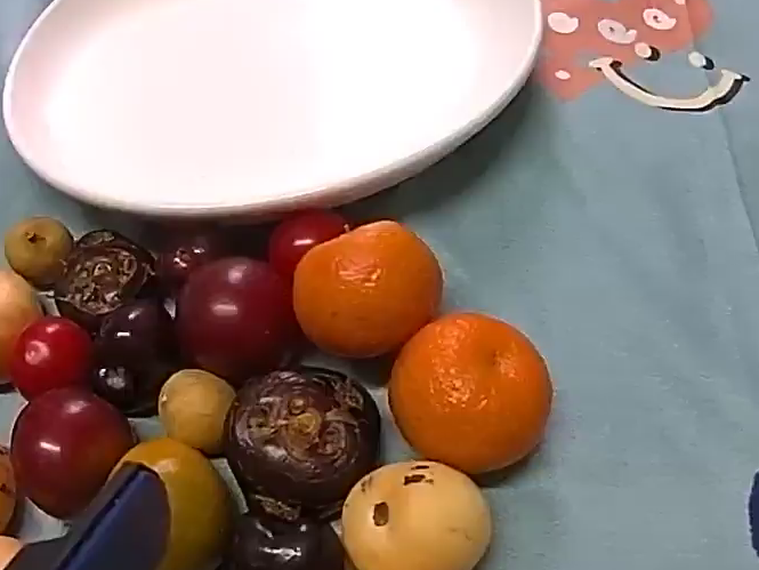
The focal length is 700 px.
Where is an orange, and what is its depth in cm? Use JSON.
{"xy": [467, 387], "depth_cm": 18.6}
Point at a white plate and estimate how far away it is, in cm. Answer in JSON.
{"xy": [289, 53], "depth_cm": 32.6}
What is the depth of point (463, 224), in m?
0.266
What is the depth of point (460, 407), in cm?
18.5
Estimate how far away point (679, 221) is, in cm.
26.9
